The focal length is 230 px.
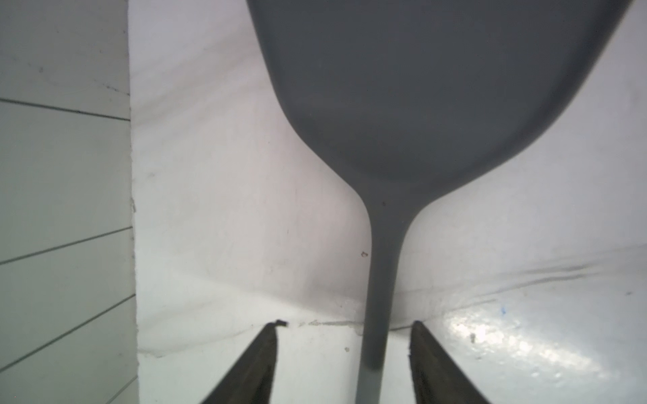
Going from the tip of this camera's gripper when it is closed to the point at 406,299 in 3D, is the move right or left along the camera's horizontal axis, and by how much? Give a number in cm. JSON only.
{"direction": "right", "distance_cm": 3.1}

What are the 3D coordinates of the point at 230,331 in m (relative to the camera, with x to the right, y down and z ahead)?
(-0.057, 0.066, 0.124)

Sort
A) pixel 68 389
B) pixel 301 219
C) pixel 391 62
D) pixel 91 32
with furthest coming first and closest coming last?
pixel 68 389, pixel 91 32, pixel 301 219, pixel 391 62

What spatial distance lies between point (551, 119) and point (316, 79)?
8.2 cm

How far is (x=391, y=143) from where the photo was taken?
0.09m

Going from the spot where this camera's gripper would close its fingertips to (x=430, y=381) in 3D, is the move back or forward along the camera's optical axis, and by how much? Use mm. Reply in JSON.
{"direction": "back", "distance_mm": 24}

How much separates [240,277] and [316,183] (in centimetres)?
6.3

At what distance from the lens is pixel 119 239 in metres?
0.17

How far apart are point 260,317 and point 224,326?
0.02m

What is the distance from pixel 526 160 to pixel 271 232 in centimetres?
10.5

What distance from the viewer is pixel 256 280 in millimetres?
115

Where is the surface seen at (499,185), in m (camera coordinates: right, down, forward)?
(0.060, -0.006, 0.083)

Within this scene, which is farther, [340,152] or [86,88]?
[86,88]

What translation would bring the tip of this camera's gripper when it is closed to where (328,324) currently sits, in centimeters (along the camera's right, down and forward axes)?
(-0.3, 0.4, 1.4)

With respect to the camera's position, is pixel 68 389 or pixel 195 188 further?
pixel 68 389

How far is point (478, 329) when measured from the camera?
0.10m

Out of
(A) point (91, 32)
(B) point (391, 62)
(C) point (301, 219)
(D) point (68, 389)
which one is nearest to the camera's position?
(B) point (391, 62)

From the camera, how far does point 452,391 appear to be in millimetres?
61

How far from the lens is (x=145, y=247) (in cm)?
13.0

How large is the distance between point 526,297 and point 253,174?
123 mm

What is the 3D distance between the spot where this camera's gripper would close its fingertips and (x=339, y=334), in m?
0.02

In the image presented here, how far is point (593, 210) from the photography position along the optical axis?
0.08m

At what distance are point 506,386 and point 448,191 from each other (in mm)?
83

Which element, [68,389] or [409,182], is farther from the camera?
[68,389]

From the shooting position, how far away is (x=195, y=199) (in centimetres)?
11.6

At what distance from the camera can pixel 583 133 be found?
0.07m

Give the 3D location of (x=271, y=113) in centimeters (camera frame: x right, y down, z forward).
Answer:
(-2.7, -3.6, 9.8)
